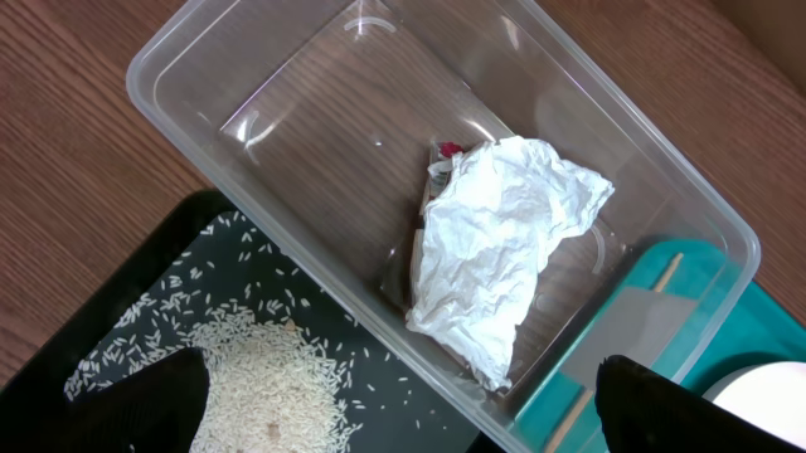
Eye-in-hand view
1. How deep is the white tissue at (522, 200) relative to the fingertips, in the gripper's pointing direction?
Roughly 0.19 metres.
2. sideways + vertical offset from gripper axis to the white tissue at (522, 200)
0.08 metres right, 0.03 metres down.
